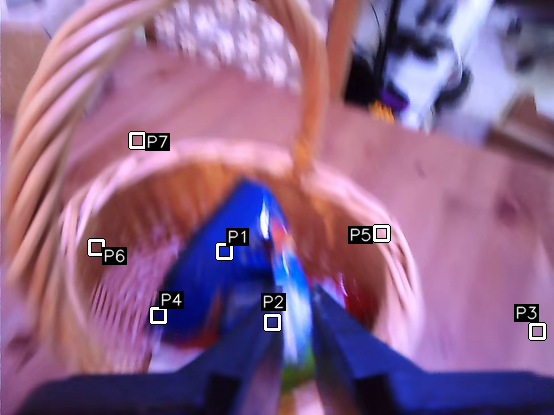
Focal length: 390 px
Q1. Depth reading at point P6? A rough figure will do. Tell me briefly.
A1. The depth is 0.26 m.

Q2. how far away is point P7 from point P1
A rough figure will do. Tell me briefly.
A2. Just about 0.32 m.

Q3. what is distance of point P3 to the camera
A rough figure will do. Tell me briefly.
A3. It's about 0.32 m away.

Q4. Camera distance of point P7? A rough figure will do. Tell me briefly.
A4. That's 0.47 m.

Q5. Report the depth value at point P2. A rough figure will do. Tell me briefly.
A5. Around 0.10 m.

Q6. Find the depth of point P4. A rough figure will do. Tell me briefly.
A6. About 0.22 m.

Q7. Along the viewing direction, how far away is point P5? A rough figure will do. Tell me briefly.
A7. About 0.23 m.

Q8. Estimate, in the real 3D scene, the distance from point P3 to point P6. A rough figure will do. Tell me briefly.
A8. About 0.34 m, straight-line.

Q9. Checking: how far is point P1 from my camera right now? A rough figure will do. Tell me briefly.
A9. Around 0.21 m.

